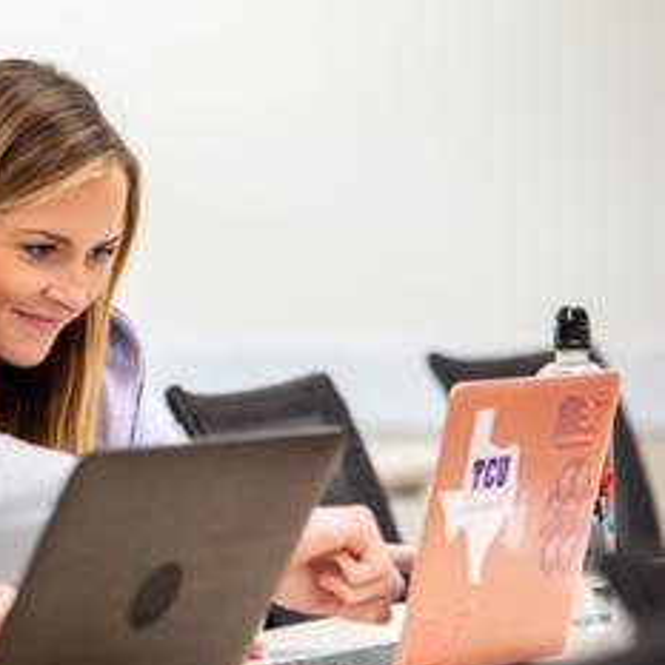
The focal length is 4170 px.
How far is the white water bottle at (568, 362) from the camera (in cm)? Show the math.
Opposite edges: (559, 307), (608, 625)
Physical size ≈ 37.8 cm
Size in the image = sqrt((608 - 559)^2 + (625 - 307)^2) = 322 px
Distance from the camera = focal length * physical size / size in the image = 4170 * 37.8 / 322 = 489.5 cm
